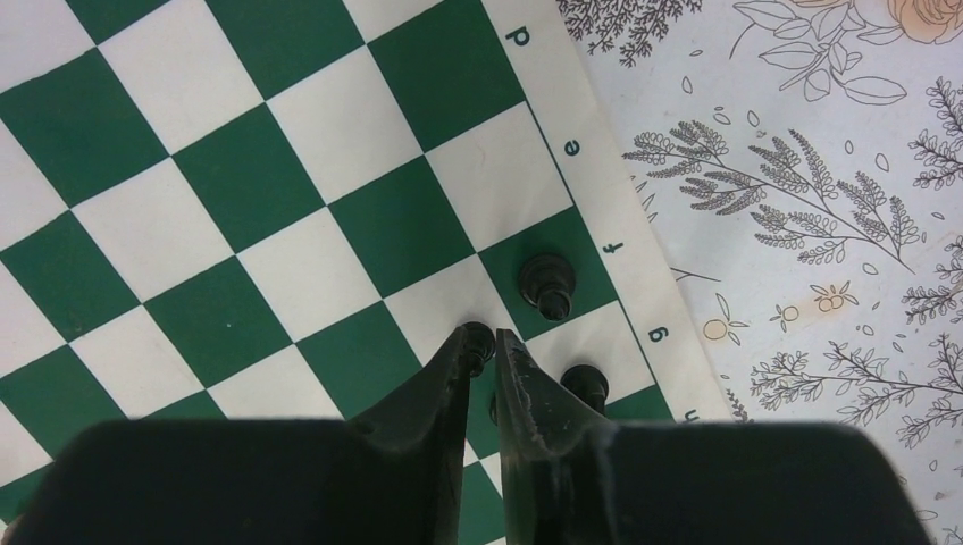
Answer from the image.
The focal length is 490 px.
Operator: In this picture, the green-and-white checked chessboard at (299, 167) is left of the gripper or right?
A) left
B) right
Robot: A
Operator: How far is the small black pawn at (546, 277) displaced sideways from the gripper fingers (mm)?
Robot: Right: 20 millimetres
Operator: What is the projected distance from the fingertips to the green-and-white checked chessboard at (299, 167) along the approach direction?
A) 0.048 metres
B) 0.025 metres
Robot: A
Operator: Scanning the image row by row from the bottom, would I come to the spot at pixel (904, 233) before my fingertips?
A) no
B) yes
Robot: A
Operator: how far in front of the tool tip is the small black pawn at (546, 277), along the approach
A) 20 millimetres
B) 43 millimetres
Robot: A
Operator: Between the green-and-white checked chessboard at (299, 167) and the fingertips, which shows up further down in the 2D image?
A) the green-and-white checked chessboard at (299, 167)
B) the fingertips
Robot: B
